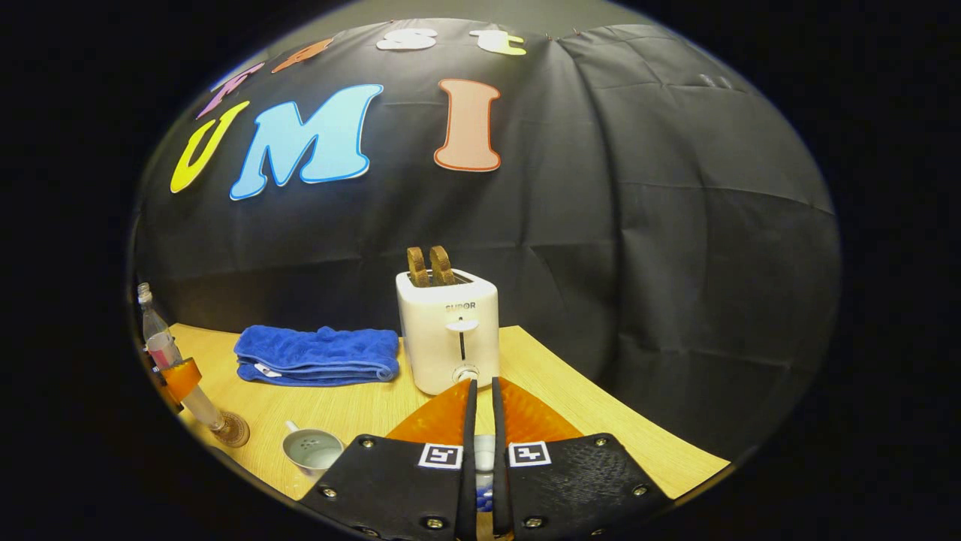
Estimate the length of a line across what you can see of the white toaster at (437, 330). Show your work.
Real size ≈ 12.0 cm
Opposite edges: (402, 335), (498, 324)
Apparent size = √((498 − 402)² + (335 − 324)²) = 97 px
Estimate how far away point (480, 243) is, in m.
0.525
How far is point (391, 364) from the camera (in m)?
0.333
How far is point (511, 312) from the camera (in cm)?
57.5
